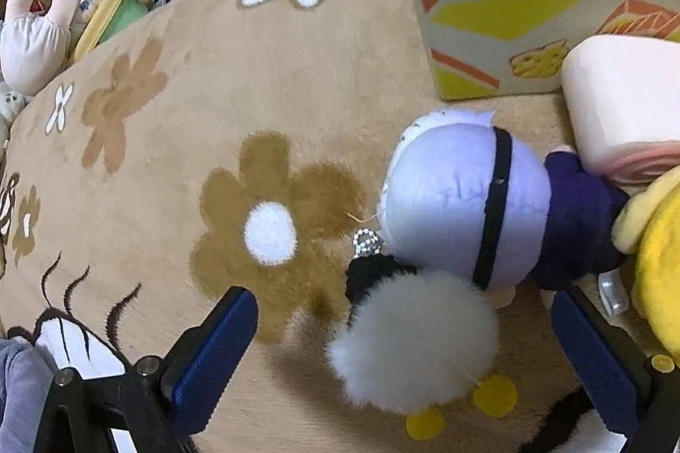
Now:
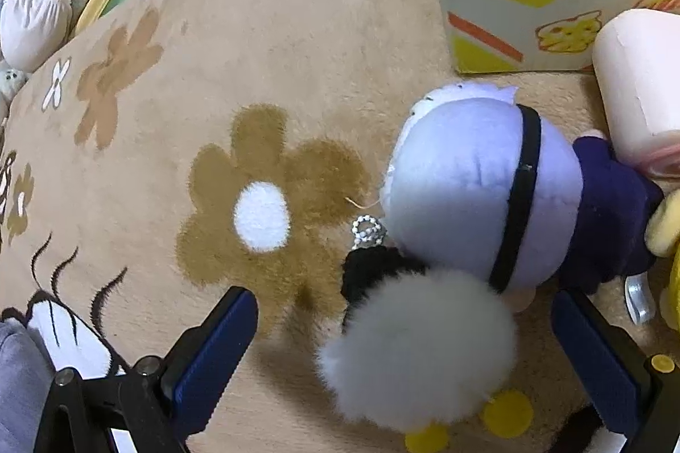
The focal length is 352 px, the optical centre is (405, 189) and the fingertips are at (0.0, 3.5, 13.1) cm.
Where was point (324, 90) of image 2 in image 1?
[323, 117]
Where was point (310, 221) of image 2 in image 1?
[315, 235]
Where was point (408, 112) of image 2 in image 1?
[399, 137]
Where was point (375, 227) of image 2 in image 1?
[374, 238]
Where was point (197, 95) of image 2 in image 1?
[204, 122]
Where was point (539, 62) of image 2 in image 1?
[515, 87]
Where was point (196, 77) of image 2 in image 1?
[202, 105]
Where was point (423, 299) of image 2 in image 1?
[416, 296]
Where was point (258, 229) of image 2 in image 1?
[268, 244]
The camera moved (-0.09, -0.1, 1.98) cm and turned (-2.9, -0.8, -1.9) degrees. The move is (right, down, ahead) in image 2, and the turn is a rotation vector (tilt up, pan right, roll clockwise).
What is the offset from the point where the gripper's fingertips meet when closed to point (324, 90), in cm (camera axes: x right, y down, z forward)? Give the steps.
Match in image 1: (323, 117)
Lens distortion: small
With the camera's turn undone = (323, 117) rotated by (2.9, 0.8, 1.9) degrees = (330, 96)
Disparity in x = 330 - 324 = 6 px, too small to triangulate
Depth: about 16.9 cm
Right of the camera: about -4.1 cm
Down from the camera: about -4.9 cm
Offset = (right, down, depth) - fingertips = (-4.1, -4.9, 16.9) - (0.0, 3.5, 13.1) = (-4.1, -8.4, 3.8) cm
Is that point where the fingertips would close? no
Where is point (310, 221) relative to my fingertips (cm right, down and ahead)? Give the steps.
Match in image 1: (315, 235)
Lens distortion: small
With the camera's turn undone = (315, 235) rotated by (2.9, 0.8, 1.9) degrees = (319, 214)
Disparity in x = 319 - 310 = 9 px, too small to triangulate
Depth: about 15.2 cm
Right of the camera = (x - centre x) * depth / focal length = (310 - 405) * 15.2 / 352 = -4.1 cm
Down from the camera = (y - centre y) * depth / focal length = (221 - 189) * 15.2 / 352 = 1.4 cm
Offset = (right, down, depth) - fingertips = (-4.1, 1.4, 15.2) - (0.0, 3.5, 13.1) = (-4.1, -2.1, 2.1) cm
Is that point where the fingertips would close? no
